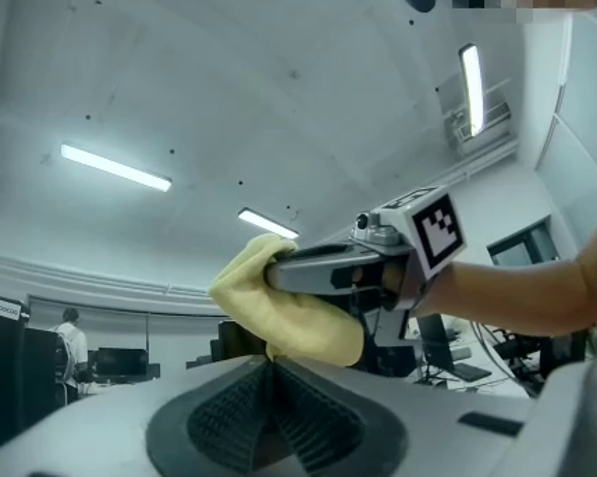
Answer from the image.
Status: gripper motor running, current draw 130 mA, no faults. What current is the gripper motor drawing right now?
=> 130 mA.
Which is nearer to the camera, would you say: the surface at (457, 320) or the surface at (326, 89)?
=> surface at (326, 89)
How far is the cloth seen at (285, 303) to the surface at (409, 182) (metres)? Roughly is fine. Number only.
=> 4.2
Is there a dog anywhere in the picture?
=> No, there isn't.
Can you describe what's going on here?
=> An arm reaches in from the right with a gripper device that has a black-and-white square marker on it, and the device is holding a soft yellow cloth. Behind it is an office or lab with computer screens, and a person stands at the left. Long bright lights are fixed to the ceiling.
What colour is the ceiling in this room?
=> The ceiling is a pale greyish white.
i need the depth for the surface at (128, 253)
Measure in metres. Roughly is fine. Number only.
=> 2.6
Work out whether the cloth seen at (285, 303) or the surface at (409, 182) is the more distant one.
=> surface at (409, 182)
